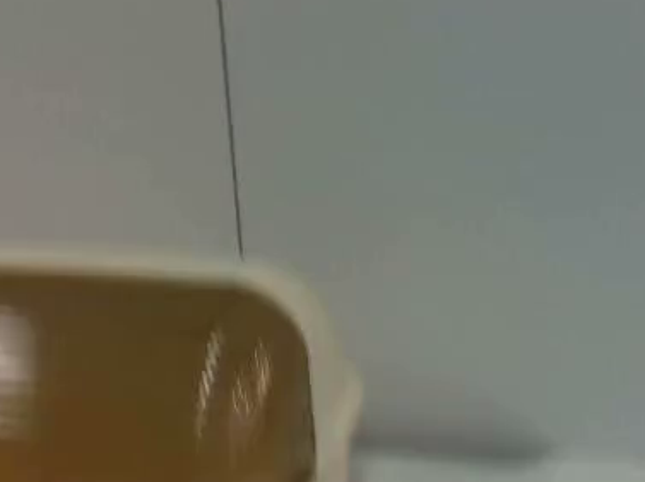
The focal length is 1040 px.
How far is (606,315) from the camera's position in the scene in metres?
0.86

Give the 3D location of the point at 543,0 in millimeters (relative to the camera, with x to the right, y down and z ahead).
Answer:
(160, -174, 764)

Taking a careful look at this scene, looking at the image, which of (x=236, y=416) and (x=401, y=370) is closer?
(x=236, y=416)

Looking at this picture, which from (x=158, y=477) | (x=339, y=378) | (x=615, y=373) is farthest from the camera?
(x=615, y=373)

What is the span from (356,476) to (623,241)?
0.967ft

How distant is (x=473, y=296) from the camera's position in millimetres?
882

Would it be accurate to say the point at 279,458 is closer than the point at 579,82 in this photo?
Yes

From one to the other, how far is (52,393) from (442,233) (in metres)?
0.35

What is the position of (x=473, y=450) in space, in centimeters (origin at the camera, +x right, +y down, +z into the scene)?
(13.1, 18.3, 89.5)

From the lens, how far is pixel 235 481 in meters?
0.62

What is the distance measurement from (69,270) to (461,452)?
381 mm

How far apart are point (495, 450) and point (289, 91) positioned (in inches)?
13.88

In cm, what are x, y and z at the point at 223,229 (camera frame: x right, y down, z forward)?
(-8.5, -0.9, 91.4)

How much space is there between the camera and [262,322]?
67.6 centimetres

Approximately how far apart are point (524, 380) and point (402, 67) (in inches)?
11.64

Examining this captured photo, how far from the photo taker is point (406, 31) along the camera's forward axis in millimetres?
799

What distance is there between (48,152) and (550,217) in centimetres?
42.7

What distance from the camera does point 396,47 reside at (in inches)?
31.72

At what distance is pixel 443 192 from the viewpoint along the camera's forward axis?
2.780 ft

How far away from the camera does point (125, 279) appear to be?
694mm

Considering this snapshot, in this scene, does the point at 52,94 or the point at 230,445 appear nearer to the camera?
the point at 230,445

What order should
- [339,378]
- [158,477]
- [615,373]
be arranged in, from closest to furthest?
[158,477]
[339,378]
[615,373]

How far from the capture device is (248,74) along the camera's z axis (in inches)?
33.29
